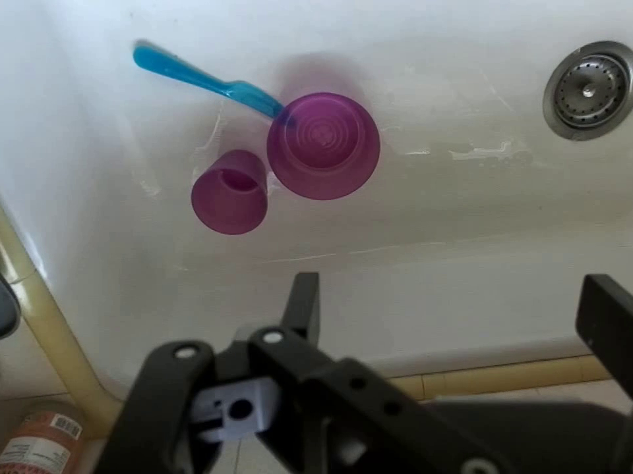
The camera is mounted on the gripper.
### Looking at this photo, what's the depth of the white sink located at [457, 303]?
22.4 inches.

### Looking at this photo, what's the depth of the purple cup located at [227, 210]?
21.1 inches.

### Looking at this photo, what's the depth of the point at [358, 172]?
21.0 inches.

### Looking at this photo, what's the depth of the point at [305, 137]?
21.4 inches.

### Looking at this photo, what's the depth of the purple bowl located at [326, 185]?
21.7 inches.

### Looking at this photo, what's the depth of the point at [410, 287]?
23.3 inches.

